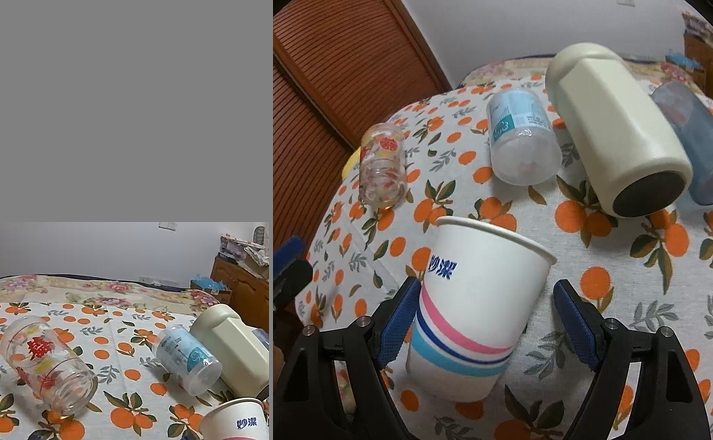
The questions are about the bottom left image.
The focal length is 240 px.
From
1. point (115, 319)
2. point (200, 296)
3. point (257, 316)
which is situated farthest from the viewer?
point (257, 316)

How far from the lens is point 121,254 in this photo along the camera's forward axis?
2151mm

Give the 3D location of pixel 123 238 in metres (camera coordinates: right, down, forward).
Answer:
(-0.084, -0.864, 2.078)

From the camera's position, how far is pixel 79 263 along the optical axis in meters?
2.098

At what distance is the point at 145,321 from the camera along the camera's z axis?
433mm

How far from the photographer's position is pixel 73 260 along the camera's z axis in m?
2.068

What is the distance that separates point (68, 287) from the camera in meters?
1.264

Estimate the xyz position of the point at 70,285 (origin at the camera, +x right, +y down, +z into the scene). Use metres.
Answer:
(-0.350, -0.264, 1.293)

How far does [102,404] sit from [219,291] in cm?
198.0

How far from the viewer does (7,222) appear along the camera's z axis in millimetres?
1722

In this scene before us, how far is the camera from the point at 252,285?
1.799 m

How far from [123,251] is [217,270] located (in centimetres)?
97.3

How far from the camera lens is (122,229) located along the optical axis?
203.5 cm

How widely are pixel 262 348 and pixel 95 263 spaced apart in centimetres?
203.8

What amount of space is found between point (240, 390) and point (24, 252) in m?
2.134

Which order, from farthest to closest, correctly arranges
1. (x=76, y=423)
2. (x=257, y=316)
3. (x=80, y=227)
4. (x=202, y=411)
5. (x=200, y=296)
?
(x=80, y=227), (x=257, y=316), (x=200, y=296), (x=202, y=411), (x=76, y=423)

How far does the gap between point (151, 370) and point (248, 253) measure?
6.317ft

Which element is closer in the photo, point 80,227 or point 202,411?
point 202,411

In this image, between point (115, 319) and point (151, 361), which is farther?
point (115, 319)

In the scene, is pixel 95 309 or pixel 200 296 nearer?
pixel 95 309

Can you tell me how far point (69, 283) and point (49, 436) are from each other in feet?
4.040

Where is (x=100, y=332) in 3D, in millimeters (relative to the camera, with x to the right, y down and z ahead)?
(-53, 2, 365)

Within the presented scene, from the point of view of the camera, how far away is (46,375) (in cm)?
19.6
